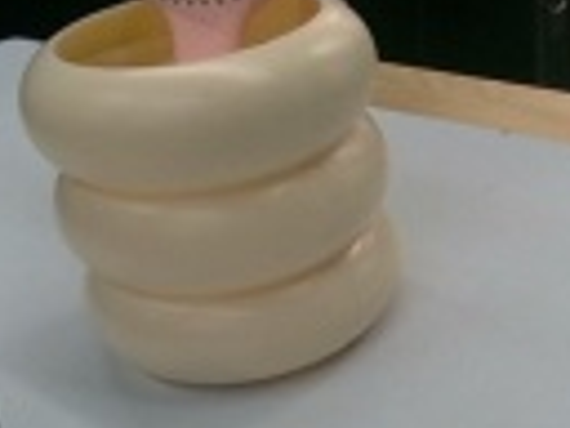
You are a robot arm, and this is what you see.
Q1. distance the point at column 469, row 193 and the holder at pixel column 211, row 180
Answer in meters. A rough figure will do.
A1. 0.15 meters

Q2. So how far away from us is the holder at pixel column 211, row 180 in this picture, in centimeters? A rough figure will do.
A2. 26 centimeters

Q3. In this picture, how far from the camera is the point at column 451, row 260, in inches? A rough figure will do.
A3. 13 inches

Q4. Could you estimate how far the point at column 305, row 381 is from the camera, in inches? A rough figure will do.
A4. 11 inches

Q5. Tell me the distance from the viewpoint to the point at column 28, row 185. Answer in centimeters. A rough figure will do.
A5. 46 centimeters

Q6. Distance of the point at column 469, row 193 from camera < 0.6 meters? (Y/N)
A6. Y

